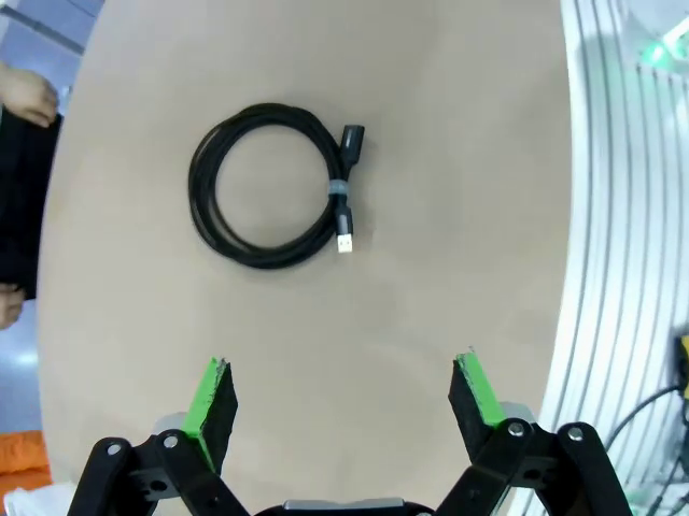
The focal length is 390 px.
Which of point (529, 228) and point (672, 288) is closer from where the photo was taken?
point (529, 228)

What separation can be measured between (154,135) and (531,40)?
0.390 meters

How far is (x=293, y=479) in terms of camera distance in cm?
32.8

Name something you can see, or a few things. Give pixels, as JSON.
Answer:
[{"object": "cable", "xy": [269, 185]}]

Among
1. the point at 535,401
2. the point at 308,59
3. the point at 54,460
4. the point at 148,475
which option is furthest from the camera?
the point at 54,460

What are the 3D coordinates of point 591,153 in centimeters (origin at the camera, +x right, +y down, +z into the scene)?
(31.0, -13.9, 40.7)

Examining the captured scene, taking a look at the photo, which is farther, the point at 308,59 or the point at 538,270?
the point at 308,59

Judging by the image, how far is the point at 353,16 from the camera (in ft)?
1.071

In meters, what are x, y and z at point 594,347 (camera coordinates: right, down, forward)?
(0.308, 0.103, 0.404)

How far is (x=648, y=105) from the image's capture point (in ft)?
1.263

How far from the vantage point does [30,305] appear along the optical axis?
5.155 feet

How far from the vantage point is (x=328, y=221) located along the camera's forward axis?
12.30 inches

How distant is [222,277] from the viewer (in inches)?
13.60

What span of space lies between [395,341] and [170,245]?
23.2cm

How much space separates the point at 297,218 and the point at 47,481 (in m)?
1.650

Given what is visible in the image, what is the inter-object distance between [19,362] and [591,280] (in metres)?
2.497

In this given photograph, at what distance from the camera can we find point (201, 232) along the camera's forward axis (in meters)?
0.338

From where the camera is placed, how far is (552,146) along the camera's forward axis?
287 millimetres
